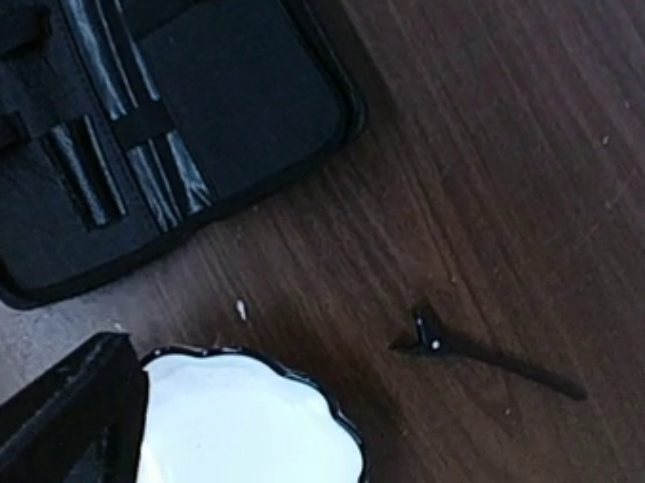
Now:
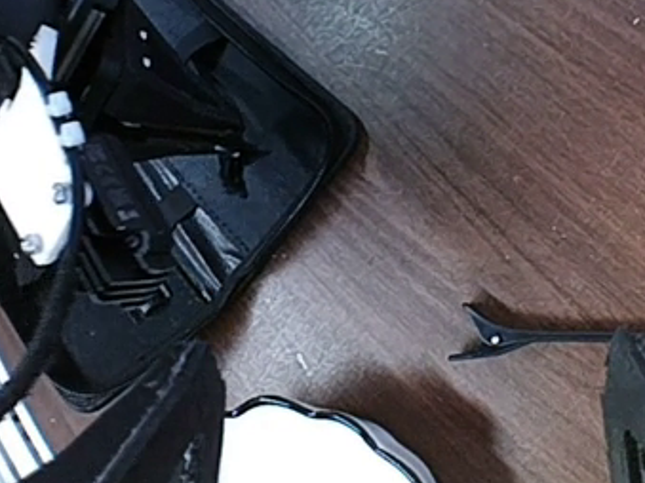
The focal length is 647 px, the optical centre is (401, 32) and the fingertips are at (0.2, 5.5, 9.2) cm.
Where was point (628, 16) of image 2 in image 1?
[602, 133]
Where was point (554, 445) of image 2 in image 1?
[438, 437]
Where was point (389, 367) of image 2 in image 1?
[323, 337]
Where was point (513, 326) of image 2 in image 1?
[445, 335]
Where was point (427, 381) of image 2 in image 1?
[353, 358]
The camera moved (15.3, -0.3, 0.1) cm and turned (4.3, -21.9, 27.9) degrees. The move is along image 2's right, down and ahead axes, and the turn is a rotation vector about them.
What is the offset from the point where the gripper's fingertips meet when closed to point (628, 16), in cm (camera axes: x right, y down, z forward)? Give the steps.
Same point in image 1: (602, 133)
Lens distortion: small
Without the rotation = (602, 133) rotated by (-4.3, 21.9, -27.9) degrees = (968, 9)
Shift in x = 968 - 628 = 340 px
Pixels from centre = 968 - 401 = 567 px
Depth = (focal length * move right - pixels from centre * move ahead) / shift = (647 * 15.3 - 567 * 0.1) / 340 = (9899.1 - 56.7) / 340 = 9842.4 / 340 = 28.9 cm
Right of the camera: about 10.6 cm
Down from the camera: about -0.8 cm
Offset = (right, down, depth) - fingertips = (10.6, -0.8, 28.9) - (0.2, 5.5, 9.2) = (10.4, -6.3, 19.7) cm
Between the fingers? no
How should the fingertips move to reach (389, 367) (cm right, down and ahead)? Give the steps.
Same point in image 1: (323, 337)
Lens distortion: large, but it mostly cancels out here
Without the rotation = (323, 337) rotated by (-4.3, 21.9, -27.9) degrees = (753, 360)
Shift in x = 753 - 389 = 364 px
Pixels from centre = 753 - 401 = 352 px
Depth = (focal length * move right - pixels from centre * move ahead) / shift = (647 * 15.3 - 352 * 0.1) / 364 = (9899.1 - 35.2) / 364 = 9863.9 / 364 = 27.1 cm
Right of the camera: about -0.6 cm
Down from the camera: about 15.5 cm
Offset = (right, down, depth) - fingertips = (-0.6, 15.5, 27.1) - (0.2, 5.5, 9.2) = (-0.8, 10.0, 17.9) cm
Between the fingers? no
